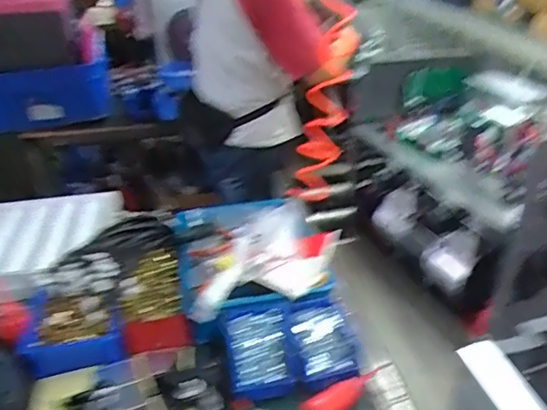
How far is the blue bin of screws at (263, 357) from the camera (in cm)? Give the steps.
Edge pixels: (253, 302), (266, 400)
Real size ≈ 17.0 cm
Size in pixels = √((266 − 253)² + (400 − 302)²) = 99 px
Focal length ≈ 540 px
Depth = focal length × real size / size in pixels = 540 × 17.0 / 99 = 92.7 cm
